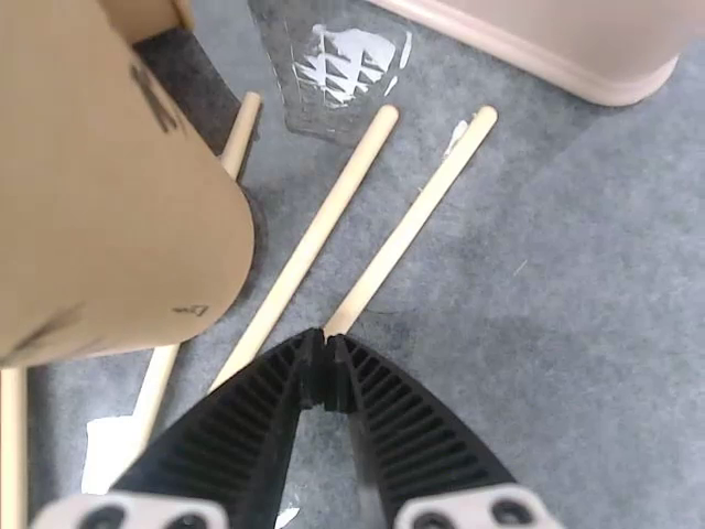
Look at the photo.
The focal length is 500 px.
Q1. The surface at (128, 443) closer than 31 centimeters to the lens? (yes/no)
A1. yes

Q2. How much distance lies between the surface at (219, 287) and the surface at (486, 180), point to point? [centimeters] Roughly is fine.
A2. 8 centimeters

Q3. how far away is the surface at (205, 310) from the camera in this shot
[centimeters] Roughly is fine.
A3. 12 centimeters

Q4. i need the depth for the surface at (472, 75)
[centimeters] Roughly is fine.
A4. 14 centimeters

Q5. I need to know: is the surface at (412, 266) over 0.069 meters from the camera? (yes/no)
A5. yes

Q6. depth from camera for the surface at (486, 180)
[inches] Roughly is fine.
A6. 6 inches

